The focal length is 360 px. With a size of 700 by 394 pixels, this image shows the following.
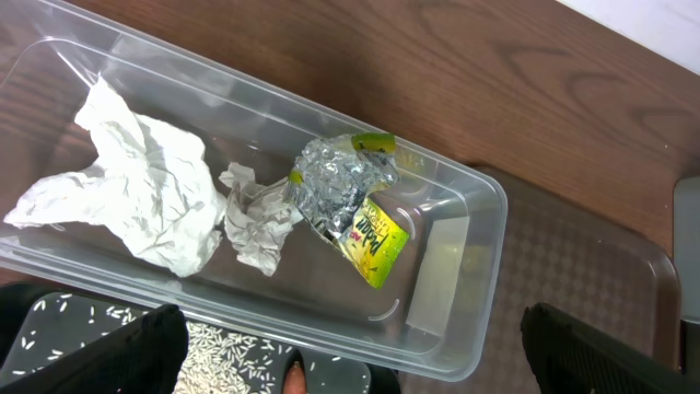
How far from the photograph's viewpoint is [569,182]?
38.9 cm

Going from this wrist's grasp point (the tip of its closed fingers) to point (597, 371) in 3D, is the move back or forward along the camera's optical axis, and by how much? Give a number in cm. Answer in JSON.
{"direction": "back", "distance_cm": 2.9}

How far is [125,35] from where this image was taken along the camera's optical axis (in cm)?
19.3

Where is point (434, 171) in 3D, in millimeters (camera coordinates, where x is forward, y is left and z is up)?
(246, -57, 18)

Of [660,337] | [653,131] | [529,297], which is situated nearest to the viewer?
[529,297]

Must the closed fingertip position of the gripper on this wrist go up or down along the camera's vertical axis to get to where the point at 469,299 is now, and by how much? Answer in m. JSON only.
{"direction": "down", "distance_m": 0.033}

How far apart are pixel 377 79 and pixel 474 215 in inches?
6.50

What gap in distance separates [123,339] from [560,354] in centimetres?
9.4

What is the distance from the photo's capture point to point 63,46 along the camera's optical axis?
0.215m

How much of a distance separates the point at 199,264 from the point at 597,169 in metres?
0.427

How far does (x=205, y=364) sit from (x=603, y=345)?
26.2 centimetres

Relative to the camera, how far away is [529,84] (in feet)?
1.307

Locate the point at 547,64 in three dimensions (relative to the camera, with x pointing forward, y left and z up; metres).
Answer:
(0.412, -0.227, 0.156)

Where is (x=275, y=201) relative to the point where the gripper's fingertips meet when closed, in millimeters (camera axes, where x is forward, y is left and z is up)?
(151, 53, 31)

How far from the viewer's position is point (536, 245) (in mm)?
358

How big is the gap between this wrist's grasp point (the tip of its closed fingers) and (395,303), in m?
0.223

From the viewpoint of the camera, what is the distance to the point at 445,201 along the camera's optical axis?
0.283 meters

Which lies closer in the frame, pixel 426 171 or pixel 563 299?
pixel 426 171

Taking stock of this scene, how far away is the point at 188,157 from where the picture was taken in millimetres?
256

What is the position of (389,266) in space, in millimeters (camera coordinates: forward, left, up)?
(308, -32, -60)

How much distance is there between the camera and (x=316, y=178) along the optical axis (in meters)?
0.234

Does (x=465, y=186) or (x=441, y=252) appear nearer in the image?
(x=465, y=186)

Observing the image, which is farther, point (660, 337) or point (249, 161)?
point (660, 337)

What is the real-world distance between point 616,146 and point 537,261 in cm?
19.1

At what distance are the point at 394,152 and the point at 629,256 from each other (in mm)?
345

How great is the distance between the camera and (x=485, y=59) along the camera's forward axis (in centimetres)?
38.6

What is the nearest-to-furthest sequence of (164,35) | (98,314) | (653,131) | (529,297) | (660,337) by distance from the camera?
(98,314) → (164,35) → (529,297) → (660,337) → (653,131)
